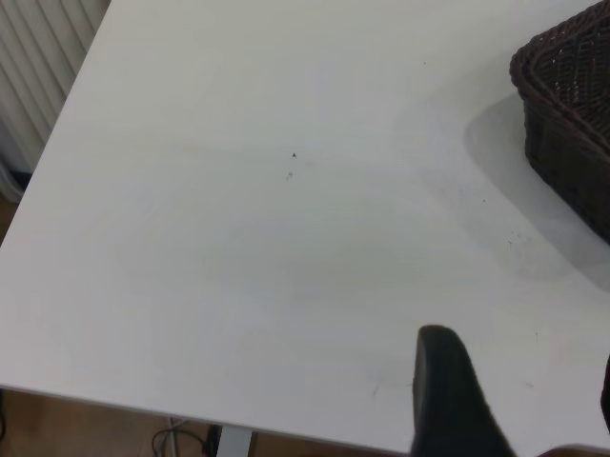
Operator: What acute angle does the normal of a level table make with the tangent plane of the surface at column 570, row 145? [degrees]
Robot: 20 deg
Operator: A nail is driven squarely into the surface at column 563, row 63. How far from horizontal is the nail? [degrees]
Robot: 26 deg
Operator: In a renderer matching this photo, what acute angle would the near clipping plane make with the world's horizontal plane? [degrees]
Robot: 29 deg
